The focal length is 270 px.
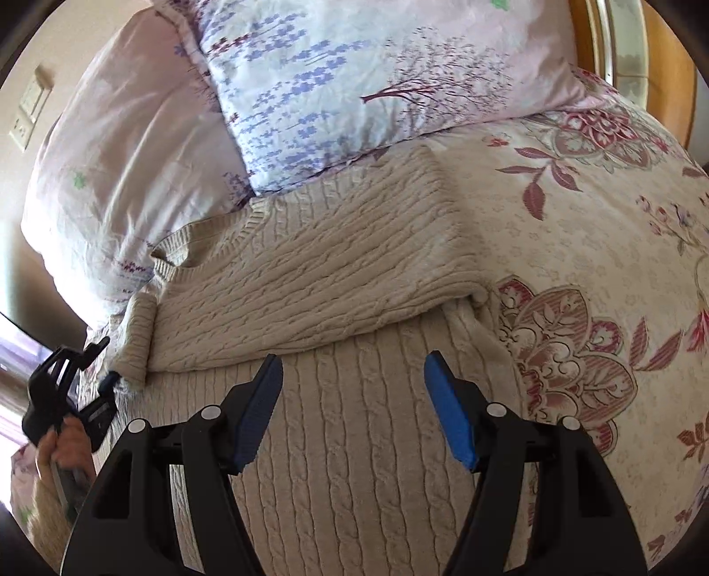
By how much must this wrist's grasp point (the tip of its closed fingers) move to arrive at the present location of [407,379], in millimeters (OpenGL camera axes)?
(27, -11, -5)

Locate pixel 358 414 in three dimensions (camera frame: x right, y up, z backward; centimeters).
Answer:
(0.2, -6.7, -13.5)

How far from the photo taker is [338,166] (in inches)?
10.43

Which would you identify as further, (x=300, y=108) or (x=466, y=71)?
(x=300, y=108)

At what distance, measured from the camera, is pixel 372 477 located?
0.372ft

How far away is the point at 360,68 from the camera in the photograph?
0.17m

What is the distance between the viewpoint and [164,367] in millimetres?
226

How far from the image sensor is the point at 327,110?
0.20m

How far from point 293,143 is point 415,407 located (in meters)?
0.24

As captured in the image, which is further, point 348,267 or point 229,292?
point 229,292

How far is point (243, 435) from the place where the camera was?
0.220 ft

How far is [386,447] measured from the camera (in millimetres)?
120

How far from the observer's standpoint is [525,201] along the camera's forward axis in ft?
0.52

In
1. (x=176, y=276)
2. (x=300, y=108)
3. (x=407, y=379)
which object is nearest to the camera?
(x=407, y=379)

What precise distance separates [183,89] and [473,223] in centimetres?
32.5

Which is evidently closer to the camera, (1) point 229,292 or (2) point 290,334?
(2) point 290,334

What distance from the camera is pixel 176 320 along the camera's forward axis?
0.25 m

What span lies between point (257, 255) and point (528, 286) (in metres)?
0.22

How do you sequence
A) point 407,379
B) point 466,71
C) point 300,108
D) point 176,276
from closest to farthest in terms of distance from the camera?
point 407,379 < point 466,71 < point 300,108 < point 176,276

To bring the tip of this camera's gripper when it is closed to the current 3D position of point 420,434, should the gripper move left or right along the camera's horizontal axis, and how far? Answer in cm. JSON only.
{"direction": "right", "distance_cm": 3.2}

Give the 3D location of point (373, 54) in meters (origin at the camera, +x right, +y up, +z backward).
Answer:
(0.017, 0.193, -0.164)

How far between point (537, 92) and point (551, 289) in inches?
7.82

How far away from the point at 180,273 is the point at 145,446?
28.7 centimetres

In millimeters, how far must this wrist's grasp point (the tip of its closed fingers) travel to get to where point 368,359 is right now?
22

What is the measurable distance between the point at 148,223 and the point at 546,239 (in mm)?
402

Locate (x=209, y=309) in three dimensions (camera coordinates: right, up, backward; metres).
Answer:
(-0.139, -0.020, -0.237)

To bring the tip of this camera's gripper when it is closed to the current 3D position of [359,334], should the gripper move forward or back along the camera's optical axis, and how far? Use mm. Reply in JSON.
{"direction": "forward", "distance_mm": 29}
